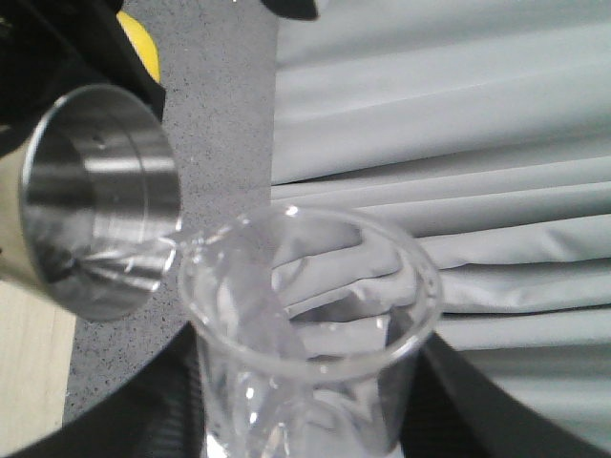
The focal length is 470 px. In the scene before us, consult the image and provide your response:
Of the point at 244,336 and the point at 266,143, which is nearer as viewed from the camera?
the point at 244,336

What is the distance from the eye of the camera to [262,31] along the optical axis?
2.228 feet

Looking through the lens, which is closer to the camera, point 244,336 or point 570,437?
point 570,437

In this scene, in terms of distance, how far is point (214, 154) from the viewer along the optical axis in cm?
51.7

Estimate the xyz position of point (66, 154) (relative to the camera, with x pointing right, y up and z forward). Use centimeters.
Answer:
(-5.4, 1.4, 10.5)

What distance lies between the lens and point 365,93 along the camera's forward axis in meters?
0.68

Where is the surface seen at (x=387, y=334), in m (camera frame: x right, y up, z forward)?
(0.017, -0.024, 0.099)

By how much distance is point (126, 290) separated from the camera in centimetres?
11.0

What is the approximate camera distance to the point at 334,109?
0.68 m

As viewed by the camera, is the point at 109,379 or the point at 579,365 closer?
the point at 109,379

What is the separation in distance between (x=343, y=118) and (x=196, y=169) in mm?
259

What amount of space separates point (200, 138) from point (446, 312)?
1.089 feet

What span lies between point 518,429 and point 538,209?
20.22 inches

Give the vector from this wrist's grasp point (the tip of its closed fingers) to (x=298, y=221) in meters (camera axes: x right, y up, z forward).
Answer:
(-0.005, 0.031, 0.078)

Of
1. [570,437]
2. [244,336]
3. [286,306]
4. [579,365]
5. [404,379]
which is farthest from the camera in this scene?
[579,365]

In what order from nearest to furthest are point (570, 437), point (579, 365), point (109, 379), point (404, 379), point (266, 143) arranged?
point (570, 437) → point (404, 379) → point (109, 379) → point (579, 365) → point (266, 143)

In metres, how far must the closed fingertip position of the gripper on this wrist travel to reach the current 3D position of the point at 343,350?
0.03

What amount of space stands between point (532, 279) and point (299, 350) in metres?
0.46

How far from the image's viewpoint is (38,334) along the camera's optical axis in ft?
0.88

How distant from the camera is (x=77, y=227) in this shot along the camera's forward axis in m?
0.11

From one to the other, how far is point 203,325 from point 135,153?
1.80 inches

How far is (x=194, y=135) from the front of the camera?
1.577 ft

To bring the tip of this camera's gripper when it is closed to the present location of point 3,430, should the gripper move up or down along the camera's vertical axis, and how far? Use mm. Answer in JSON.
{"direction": "down", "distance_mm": 78}

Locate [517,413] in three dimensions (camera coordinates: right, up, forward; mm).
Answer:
(32, -30, 72)

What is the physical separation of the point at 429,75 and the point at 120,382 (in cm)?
54.2

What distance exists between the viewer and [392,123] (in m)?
0.63

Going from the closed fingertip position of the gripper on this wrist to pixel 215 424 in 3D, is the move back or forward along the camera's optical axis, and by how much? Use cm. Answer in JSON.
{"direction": "back", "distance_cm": 3.3}
